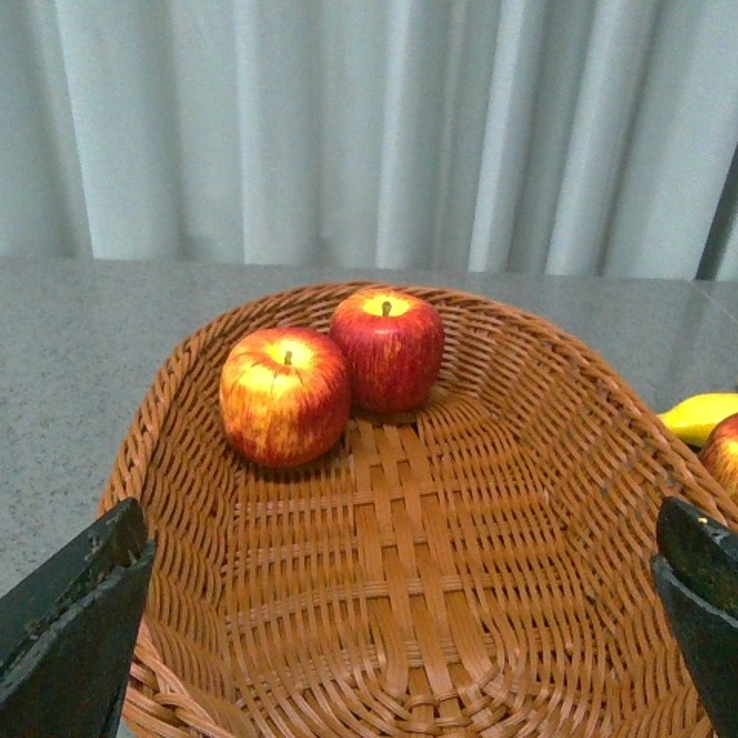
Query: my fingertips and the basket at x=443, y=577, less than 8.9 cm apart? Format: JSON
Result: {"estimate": false}
